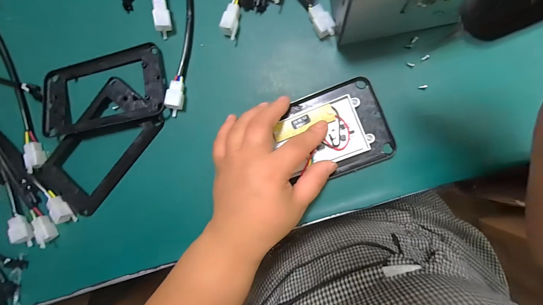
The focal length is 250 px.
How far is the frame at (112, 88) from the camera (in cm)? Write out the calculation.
Opposite edges: (43, 103), (165, 76)
Actual size ≈ 14.8 cm
Size in pixels = √((165 − 43)² + (103 − 76)²) = 125 px
Distance = focal length × actual size / size in pixels = 250 × 14.8 / 125 = 29.6 cm
